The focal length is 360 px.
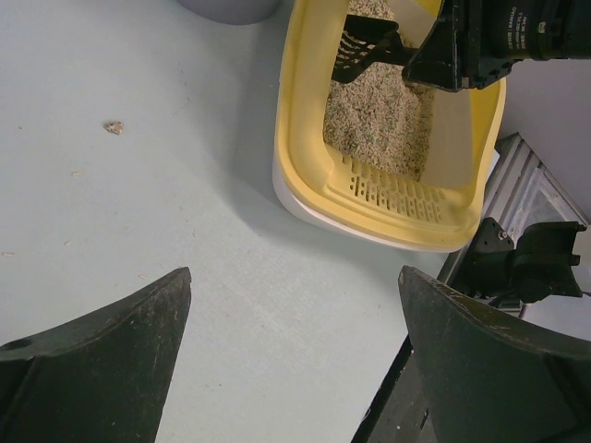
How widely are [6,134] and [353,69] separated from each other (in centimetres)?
35.7

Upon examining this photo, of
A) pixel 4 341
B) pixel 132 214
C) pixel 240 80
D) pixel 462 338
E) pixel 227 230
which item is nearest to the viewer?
pixel 462 338

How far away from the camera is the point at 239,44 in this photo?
449 mm

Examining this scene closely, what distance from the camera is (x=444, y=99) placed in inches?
20.93

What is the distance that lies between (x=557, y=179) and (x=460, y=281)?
1.191 feet

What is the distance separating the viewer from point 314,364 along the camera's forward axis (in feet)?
1.32

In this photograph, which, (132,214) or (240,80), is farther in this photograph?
(240,80)

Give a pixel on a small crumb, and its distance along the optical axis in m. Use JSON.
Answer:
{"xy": [114, 127], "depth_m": 0.364}

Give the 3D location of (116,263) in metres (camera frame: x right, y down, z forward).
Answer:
(-0.172, 0.037, 0.339)

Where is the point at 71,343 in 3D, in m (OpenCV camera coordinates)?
(-0.046, 0.024, 0.072)

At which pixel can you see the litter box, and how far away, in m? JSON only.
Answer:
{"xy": [305, 138], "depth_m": 0.345}

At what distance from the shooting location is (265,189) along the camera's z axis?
42.3 cm

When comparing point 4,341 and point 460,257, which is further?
point 460,257

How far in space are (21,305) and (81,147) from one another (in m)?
0.15

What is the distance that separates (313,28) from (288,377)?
0.36 m

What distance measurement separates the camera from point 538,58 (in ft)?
0.90

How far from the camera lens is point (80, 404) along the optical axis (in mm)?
73

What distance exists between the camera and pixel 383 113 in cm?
50.1

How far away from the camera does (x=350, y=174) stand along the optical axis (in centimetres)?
36.3
